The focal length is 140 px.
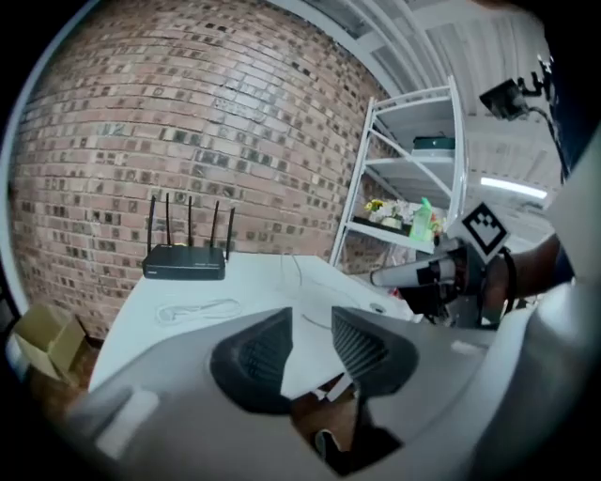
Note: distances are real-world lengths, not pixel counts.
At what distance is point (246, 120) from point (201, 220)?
1.537 feet

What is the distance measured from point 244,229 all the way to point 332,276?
0.463 meters

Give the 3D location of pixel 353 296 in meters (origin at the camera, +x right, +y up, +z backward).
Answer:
(0.184, -0.216, -0.494)

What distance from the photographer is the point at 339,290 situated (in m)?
0.517

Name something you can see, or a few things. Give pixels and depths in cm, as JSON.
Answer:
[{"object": "black router", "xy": [185, 265], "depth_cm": 32.4}]

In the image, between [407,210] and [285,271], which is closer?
[285,271]

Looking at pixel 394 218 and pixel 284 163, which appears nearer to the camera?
pixel 284 163

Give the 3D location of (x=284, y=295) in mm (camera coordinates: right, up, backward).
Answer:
(-62, -172, -412)

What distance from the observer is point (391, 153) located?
3.348 ft

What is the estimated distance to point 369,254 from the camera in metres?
1.236

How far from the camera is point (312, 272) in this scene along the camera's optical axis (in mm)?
626

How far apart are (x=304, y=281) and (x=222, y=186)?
0.514 metres

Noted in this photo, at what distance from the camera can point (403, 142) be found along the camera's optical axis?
90.7 centimetres

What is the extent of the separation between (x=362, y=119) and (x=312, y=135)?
1.551 ft

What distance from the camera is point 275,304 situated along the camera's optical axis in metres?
0.360

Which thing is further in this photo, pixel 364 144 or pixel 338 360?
pixel 364 144

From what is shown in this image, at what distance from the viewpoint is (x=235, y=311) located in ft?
0.951

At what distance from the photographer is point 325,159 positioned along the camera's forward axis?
2.385 ft
